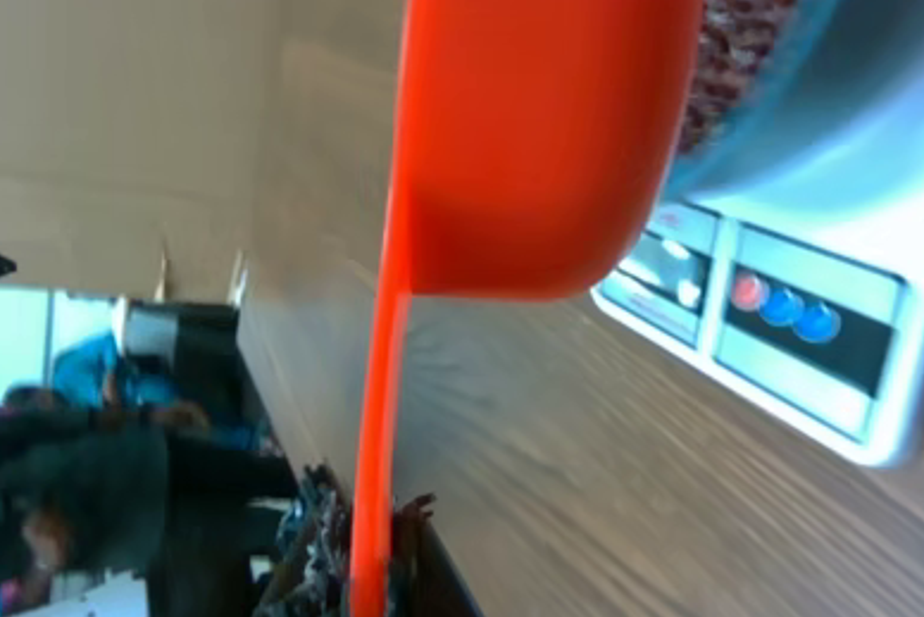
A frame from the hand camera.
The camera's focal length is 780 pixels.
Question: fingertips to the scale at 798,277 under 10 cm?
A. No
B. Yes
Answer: A. No

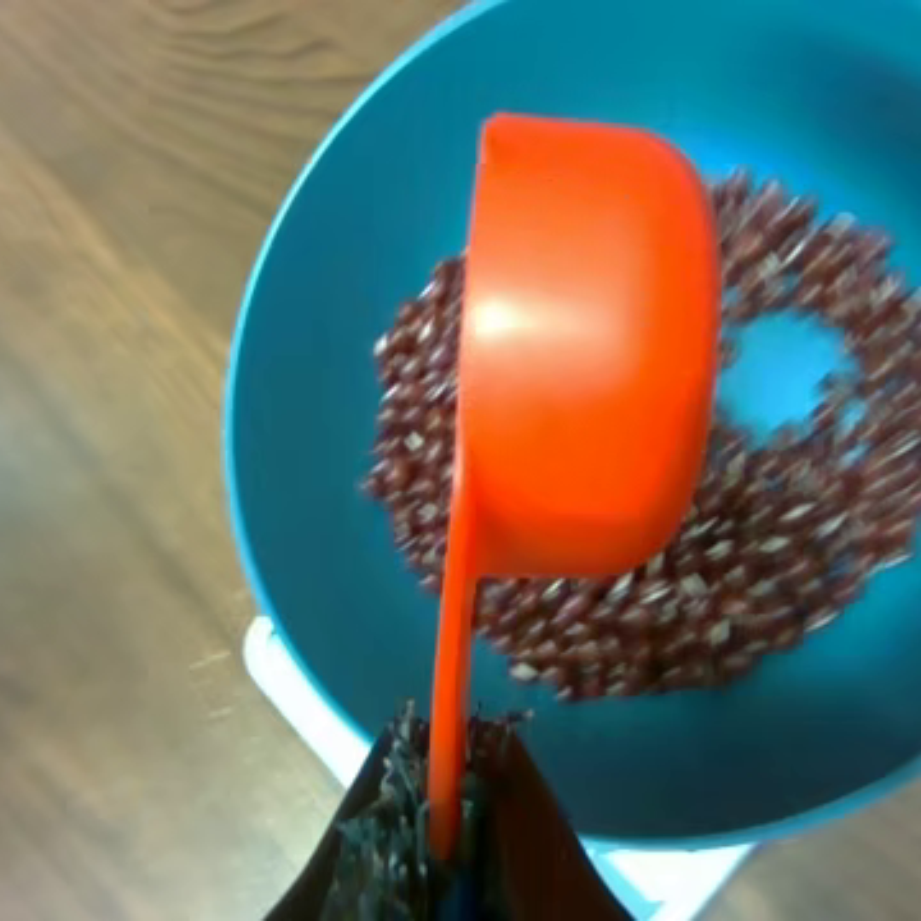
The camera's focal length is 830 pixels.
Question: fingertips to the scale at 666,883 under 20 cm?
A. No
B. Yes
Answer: B. Yes

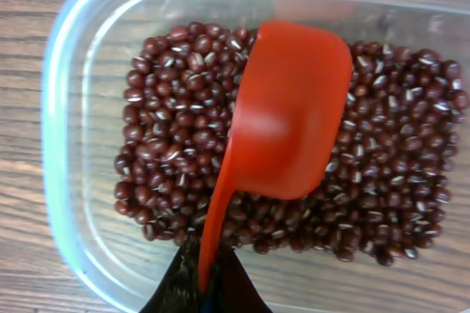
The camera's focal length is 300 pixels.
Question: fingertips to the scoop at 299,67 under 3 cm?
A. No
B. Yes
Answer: A. No

